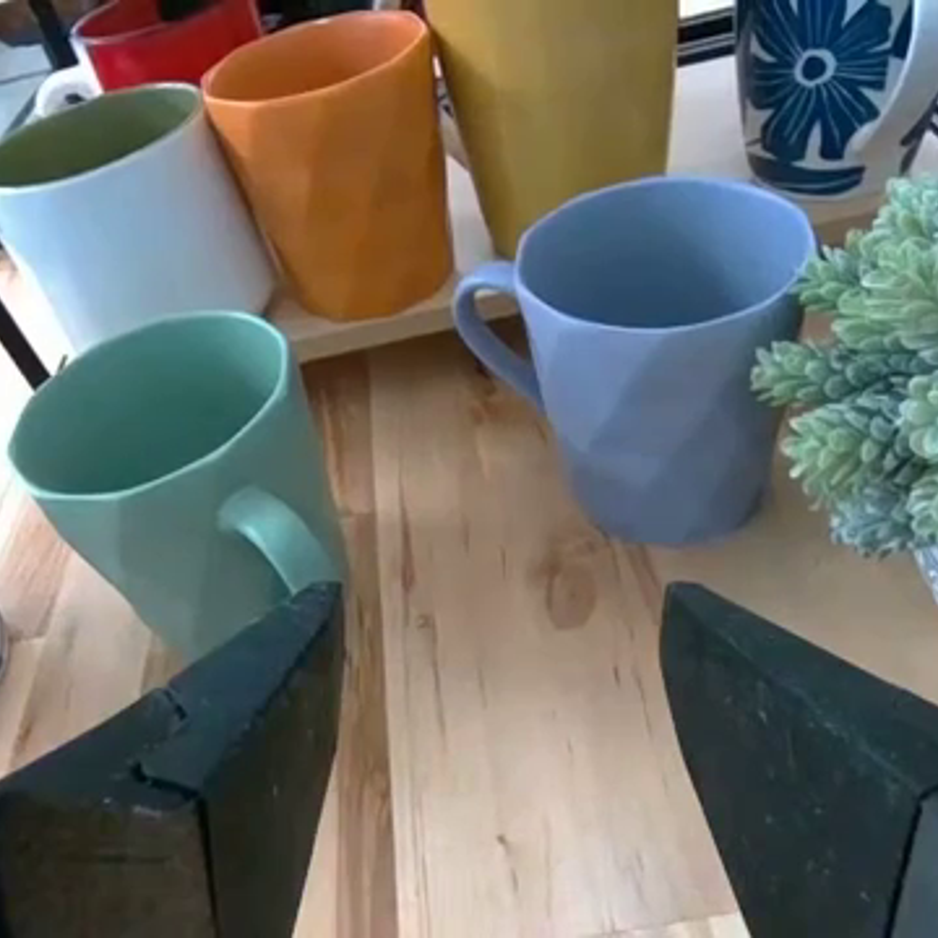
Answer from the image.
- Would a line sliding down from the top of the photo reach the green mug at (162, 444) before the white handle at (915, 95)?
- No
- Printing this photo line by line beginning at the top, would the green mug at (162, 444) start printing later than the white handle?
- Yes
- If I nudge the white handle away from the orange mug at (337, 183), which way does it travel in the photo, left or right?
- Right
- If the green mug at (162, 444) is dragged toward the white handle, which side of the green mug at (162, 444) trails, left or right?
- Left
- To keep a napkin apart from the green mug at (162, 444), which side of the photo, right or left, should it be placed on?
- Right
